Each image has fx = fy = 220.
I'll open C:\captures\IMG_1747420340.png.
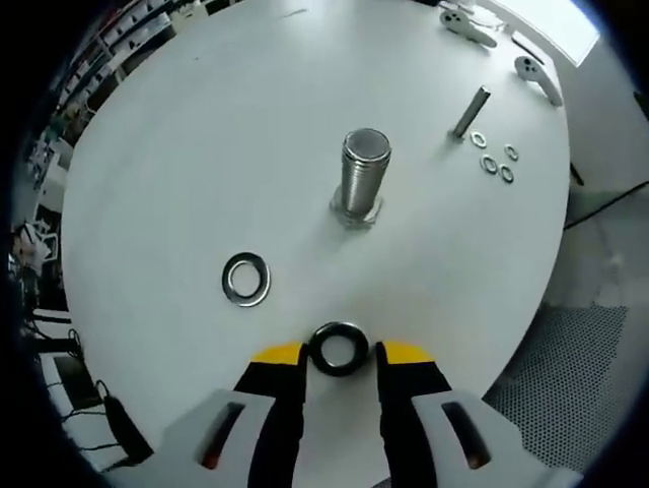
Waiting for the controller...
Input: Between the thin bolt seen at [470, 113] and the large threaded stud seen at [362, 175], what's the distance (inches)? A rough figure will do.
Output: ~5 in
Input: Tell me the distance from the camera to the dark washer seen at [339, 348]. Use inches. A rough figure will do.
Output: ~5 in
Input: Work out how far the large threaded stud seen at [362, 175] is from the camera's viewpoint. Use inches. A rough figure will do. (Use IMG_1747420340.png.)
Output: ~3 in
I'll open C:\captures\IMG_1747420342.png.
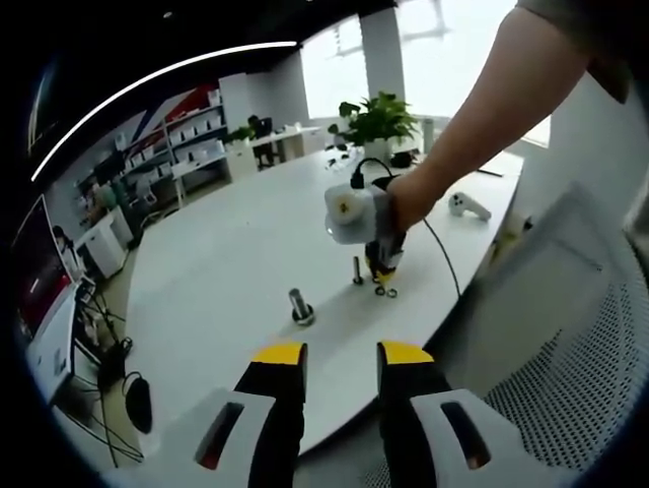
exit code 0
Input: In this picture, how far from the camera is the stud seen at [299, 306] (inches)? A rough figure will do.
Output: ~12 in
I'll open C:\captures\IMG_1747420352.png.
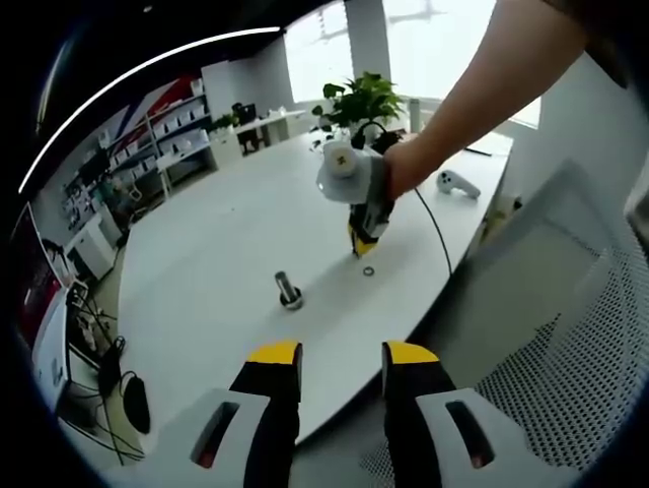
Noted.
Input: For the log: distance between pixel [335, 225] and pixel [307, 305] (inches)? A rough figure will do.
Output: ~8 in
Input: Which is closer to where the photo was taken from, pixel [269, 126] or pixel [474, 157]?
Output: Pixel [474, 157]
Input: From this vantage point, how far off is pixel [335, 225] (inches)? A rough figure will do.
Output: ~19 in
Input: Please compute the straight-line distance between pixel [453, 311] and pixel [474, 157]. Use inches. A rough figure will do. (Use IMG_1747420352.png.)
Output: ~32 in
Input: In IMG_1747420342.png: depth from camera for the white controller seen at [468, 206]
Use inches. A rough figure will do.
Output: ~20 in
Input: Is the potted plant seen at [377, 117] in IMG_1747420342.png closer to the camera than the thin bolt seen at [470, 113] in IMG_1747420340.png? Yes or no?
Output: No
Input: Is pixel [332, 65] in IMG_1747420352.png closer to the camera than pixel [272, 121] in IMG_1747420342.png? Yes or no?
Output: Yes
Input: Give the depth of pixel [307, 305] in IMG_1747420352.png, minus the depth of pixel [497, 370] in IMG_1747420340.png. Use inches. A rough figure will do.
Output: 9 in
